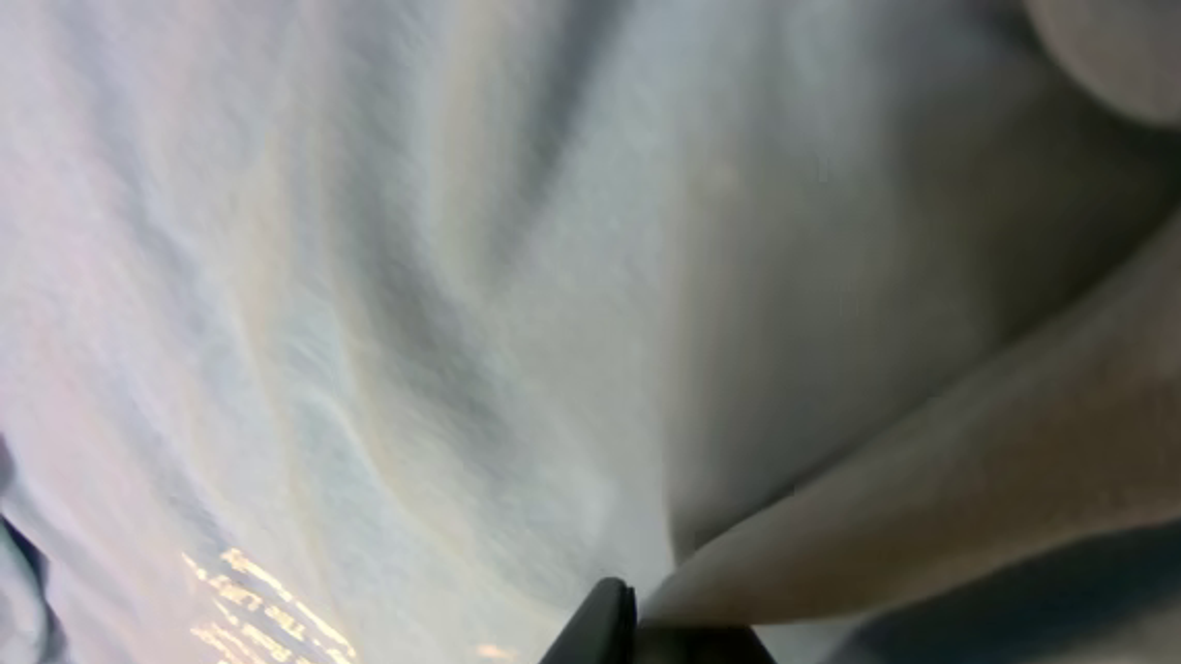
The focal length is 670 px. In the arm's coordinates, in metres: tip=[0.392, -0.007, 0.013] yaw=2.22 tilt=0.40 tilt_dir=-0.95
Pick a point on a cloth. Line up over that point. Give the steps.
Cloth: pixel (499, 282)
Going straight down, the gripper lands at: (702, 533)
Gap right in the image ≈ -0.037 m
Gap up in the image ≈ 0.038 m
Image right, in the arm's axes = (cos(yaw), sin(yaw)) = (cos(2.22), sin(2.22)) = (-0.605, 0.797)
Image up, in the arm's axes = (-sin(yaw), cos(yaw)) = (-0.797, -0.605)
Move = gap right × image right + gap up × image up = -0.037 × (-0.605, 0.797) + 0.038 × (-0.797, -0.605) = (-0.008, -0.052) m
New position = tip + move = (0.392, -0.007) + (-0.008, -0.052) = (0.384, -0.059) m
Distance to move = √((-0.008)² + (-0.052)²) = 0.053 m
Lined up already (within 0.02 m)? 0.053 ≥ 0.02, so no
